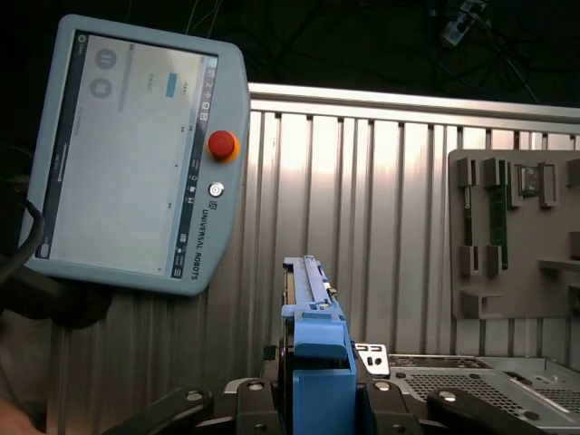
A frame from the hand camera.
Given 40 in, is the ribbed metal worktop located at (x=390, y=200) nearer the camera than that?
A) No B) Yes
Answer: B)
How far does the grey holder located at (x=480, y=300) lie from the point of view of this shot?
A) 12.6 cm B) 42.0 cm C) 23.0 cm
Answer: B)
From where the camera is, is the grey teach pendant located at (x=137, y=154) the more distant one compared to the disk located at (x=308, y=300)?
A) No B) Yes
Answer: B)
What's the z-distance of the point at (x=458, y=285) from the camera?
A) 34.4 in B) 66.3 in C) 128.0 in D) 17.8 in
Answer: D)
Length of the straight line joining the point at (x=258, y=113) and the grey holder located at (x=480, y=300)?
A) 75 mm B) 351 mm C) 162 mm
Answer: B)
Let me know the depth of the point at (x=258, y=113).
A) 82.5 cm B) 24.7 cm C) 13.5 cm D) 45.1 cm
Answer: D)
